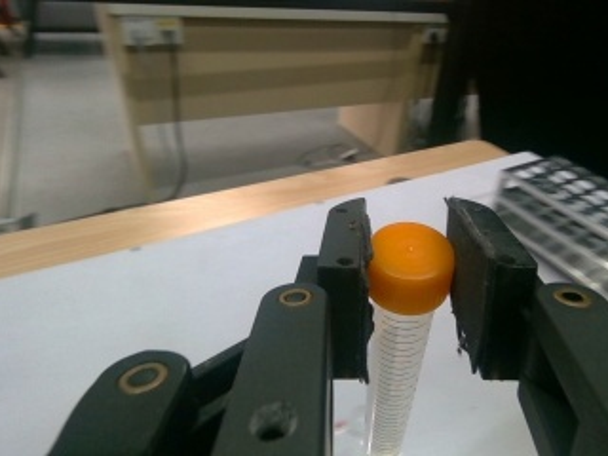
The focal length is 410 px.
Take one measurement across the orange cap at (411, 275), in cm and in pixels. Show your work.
True size ≈ 2.3 cm
Opposite edges: (411, 223), (411, 314)
Size in pixels = 314 - 223 = 91 px
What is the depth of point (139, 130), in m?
1.435
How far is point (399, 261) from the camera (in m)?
0.095
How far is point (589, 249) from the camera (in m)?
0.397
